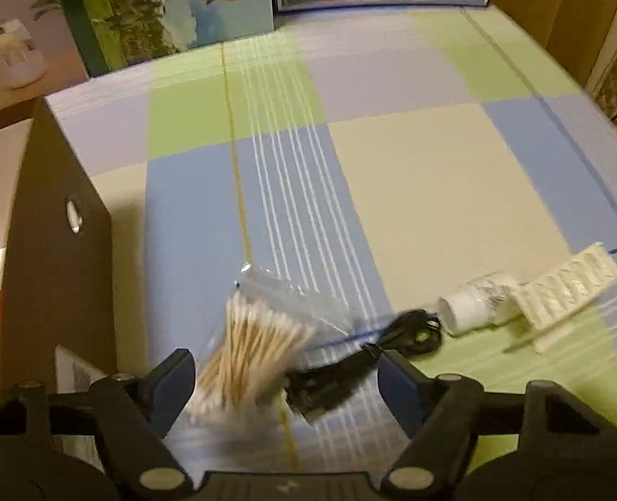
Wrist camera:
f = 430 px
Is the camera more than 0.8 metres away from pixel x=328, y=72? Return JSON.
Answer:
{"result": false}
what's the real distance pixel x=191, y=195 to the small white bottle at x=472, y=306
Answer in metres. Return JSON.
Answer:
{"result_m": 0.203}
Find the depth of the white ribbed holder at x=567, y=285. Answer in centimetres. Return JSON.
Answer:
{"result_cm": 21.2}
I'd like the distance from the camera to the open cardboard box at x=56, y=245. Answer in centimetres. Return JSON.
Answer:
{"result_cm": 18.0}
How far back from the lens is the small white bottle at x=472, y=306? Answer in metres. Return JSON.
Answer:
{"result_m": 0.228}
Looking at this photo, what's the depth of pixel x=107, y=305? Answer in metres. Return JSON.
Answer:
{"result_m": 0.236}
